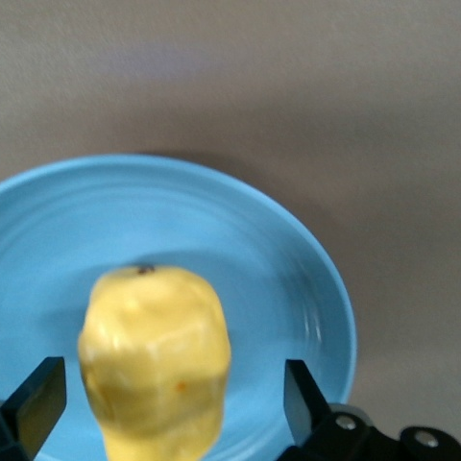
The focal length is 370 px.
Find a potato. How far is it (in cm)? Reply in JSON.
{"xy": [154, 361], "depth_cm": 13.0}
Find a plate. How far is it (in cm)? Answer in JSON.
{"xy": [9, 260], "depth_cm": 16.2}
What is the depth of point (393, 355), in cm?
20.2
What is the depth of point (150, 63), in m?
0.15
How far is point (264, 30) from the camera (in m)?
0.15
